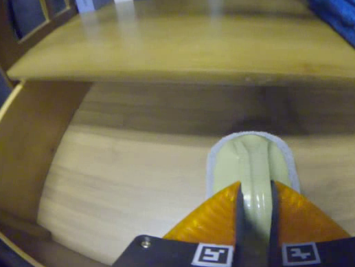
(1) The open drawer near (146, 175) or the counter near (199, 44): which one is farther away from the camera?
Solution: the open drawer
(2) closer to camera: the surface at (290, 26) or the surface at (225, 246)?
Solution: the surface at (225, 246)
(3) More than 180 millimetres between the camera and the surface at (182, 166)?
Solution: yes
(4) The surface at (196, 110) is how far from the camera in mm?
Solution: about 281 millimetres
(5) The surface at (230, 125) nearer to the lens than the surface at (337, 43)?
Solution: no
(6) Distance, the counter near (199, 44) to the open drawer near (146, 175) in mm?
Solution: about 160 millimetres
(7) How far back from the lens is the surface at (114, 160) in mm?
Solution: about 260 millimetres
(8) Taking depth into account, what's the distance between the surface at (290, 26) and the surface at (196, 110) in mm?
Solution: about 159 millimetres
